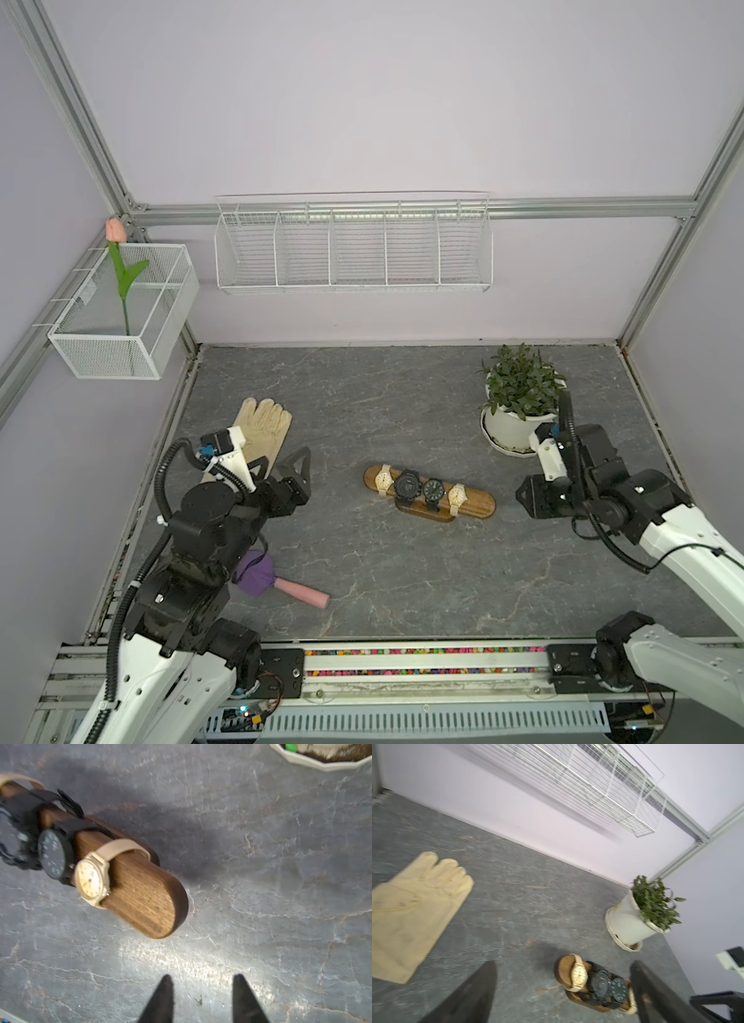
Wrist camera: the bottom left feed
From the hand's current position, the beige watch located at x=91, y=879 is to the left.
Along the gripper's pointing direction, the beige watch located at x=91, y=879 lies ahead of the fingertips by 8 centimetres.
